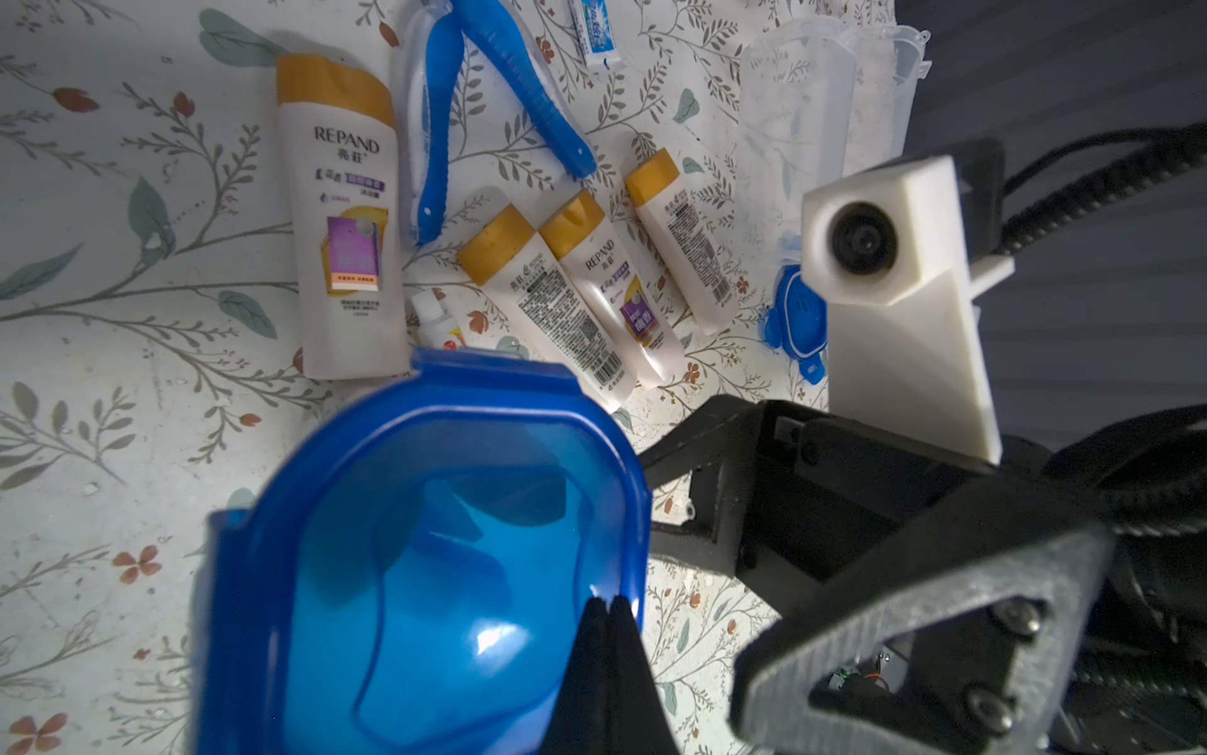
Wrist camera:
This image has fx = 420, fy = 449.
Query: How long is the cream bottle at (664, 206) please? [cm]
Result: ~11.7 cm
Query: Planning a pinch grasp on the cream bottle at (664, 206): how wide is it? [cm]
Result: ~3.6 cm
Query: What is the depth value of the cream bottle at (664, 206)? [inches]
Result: ~10.6 in
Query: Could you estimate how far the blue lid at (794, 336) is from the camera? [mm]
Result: ~389 mm
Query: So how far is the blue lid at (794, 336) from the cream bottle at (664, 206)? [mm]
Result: ~195 mm
